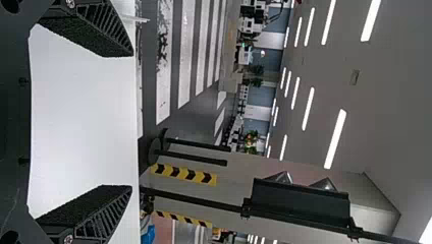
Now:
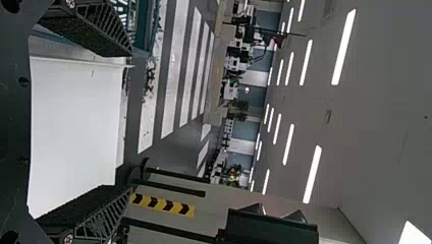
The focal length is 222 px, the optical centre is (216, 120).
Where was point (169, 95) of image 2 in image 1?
[183, 62]
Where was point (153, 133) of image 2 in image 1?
[170, 103]
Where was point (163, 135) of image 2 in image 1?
[180, 105]
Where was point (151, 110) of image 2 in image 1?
[166, 79]
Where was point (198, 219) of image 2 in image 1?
[220, 187]
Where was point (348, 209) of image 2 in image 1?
[376, 175]
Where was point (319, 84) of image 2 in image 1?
[345, 42]
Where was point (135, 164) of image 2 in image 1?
[154, 135]
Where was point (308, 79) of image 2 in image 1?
[331, 37]
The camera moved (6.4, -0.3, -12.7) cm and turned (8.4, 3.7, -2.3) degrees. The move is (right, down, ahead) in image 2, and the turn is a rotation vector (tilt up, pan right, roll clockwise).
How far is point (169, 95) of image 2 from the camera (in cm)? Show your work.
In image 1: (183, 62)
Lens distortion: small
Corrected for the turn = (183, 62) rotated by (-8.4, -3.7, 2.3) degrees = (171, 94)
Disparity in x = 171 - 169 = 2 px, too small to triangulate
Depth ~ 343.0 cm
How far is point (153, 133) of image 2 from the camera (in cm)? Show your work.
In image 1: (170, 103)
Lens distortion: small
Corrected for the turn = (170, 103) rotated by (-8.4, -3.7, 2.3) degrees = (155, 133)
Disparity in x = 155 - 153 = 2 px, too small to triangulate
Depth ~ 305.8 cm
